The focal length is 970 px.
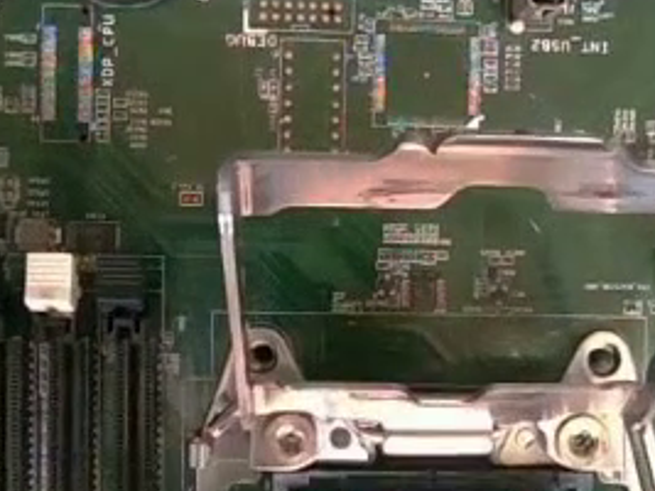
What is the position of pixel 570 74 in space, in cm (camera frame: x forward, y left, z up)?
(16.0, -4.0, 2.8)

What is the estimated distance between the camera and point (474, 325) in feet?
0.526

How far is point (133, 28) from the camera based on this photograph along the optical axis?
0.521 feet

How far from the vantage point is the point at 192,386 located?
0.159m

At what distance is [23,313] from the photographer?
0.154m

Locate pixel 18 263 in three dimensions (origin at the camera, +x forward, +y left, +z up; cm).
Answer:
(15.2, 4.7, -0.3)

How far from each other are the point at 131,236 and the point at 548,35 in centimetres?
7.6

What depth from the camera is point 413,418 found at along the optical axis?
15.3 centimetres

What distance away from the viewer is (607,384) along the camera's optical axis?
15.9 cm

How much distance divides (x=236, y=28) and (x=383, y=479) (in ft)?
0.251

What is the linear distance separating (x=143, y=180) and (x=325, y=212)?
0.030 meters

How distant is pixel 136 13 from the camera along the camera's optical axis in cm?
15.9

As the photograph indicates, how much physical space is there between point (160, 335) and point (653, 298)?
0.082 metres

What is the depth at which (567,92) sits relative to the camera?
6.31 inches

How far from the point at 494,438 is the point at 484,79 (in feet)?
0.192

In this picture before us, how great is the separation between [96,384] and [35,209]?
0.098 feet

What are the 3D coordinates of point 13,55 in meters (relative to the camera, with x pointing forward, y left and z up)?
(0.158, 0.050, 0.030)

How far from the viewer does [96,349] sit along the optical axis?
0.156m
